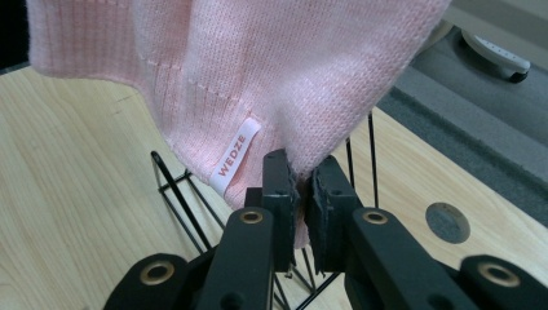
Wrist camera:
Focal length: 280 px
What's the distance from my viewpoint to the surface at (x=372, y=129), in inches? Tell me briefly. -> The surface at (x=372, y=129) has a depth from the camera of 15.2 inches.
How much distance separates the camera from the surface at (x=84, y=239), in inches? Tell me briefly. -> The surface at (x=84, y=239) has a depth from the camera of 11.1 inches.
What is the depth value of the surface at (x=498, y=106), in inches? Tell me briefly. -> The surface at (x=498, y=106) is at a depth of 51.5 inches.
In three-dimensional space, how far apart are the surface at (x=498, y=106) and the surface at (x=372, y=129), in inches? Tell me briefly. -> The surface at (x=372, y=129) lies at a distance from the surface at (x=498, y=106) of about 51.9 inches.
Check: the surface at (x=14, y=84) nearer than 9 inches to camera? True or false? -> False.
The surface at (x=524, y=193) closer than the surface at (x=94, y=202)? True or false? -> False.
